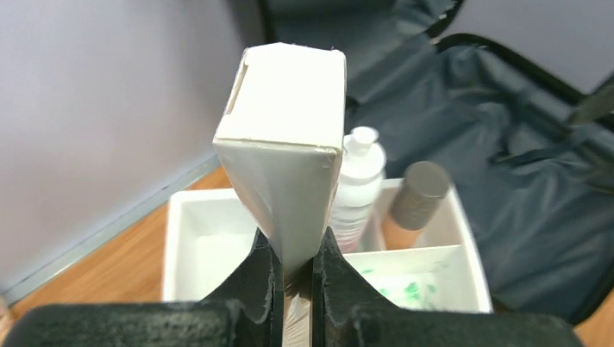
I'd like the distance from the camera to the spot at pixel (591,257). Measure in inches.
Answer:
20 inches
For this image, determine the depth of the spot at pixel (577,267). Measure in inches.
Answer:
20 inches
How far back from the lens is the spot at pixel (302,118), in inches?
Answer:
3 inches
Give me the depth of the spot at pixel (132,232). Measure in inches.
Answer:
22 inches
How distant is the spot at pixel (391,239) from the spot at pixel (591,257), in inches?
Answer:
15 inches
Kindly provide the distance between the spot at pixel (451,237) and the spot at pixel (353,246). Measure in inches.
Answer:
3 inches
